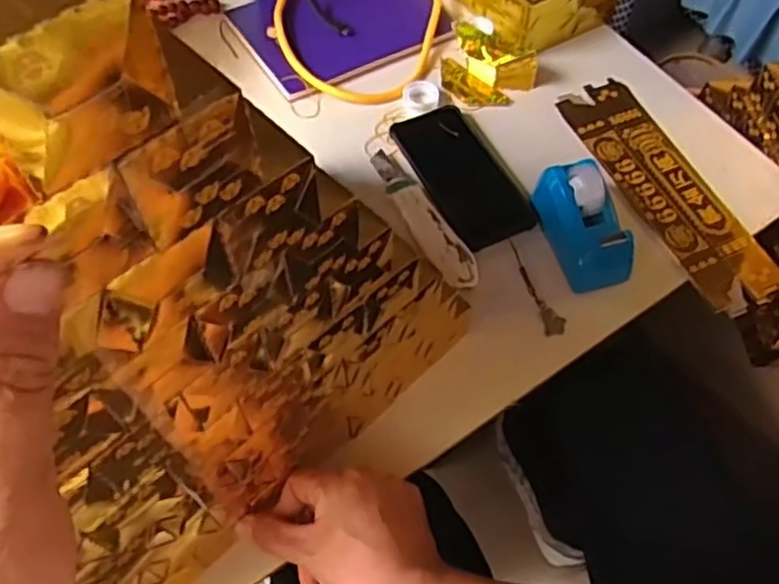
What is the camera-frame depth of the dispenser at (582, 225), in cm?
60.1
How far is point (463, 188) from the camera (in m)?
0.642
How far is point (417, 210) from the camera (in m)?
0.613
